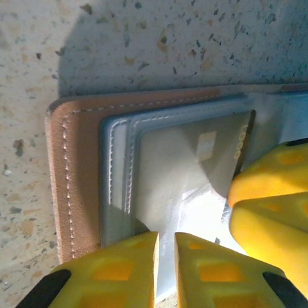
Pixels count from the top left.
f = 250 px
* **viewer distance to the open card holder at (76, 186) (cm):** 7
* **distance the grey card at (182, 173) to the open card holder at (76, 186) (cm):** 4
* **the grey card at (182, 173) camera depth (cm):** 9
* **the point at (102, 86) ↔ the point at (289, 19) distance (cm):** 9
